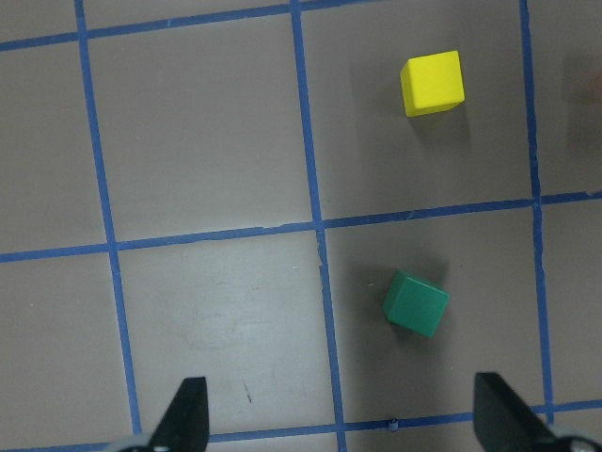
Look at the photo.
Q: Estimate, in the real 3D scene, the distance from the spot at column 500, row 83 to the spot at column 354, row 355.
A) 67 cm
B) 257 cm
C) 131 cm
D) 34 cm
A: D)
Q: What is the depth value of the spot at column 293, row 391?
A) 31 cm
B) 52 cm
C) 145 cm
D) 86 cm
A: B)
Q: Looking at this photo, would you say the spot at column 484, row 172 is nearer to the camera than the spot at column 480, row 383?
A) Yes
B) No
A: B)
Q: Depth estimate for the spot at column 500, row 83, please.
A) 106 cm
B) 70 cm
C) 31 cm
D) 47 cm
A: D)
Q: The spot at column 354, row 355 is less than 24 cm from camera, true?
A) Yes
B) No
A: B)
Q: In this picture, how far from the camera is the spot at column 40, row 56?
A) 48 cm
B) 23 cm
C) 98 cm
D) 200 cm
A: A)
Q: i need the depth for the spot at column 159, row 188
A) 49 cm
B) 87 cm
A: A)
Q: Determine the distance from the spot at column 484, row 172 to the spot at column 480, row 383.
A) 38 cm
B) 18 cm
A: A)
